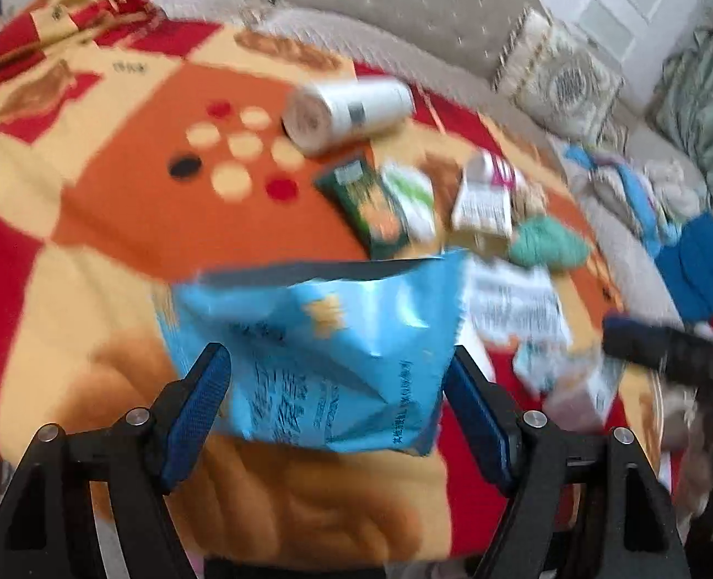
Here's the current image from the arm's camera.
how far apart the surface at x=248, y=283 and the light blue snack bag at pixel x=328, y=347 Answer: The distance is about 33 millimetres.
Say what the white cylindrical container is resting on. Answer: The white cylindrical container is lying on a colourful patterned blanket.
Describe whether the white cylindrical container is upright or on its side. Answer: The white cylindrical container is lying on its side.
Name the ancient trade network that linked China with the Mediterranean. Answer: The Silk Road
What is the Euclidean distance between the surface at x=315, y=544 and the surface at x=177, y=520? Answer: roughly 68 millimetres
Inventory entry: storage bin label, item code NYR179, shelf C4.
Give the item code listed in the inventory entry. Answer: The item code is NYR179.
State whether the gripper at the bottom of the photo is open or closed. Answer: It is open.
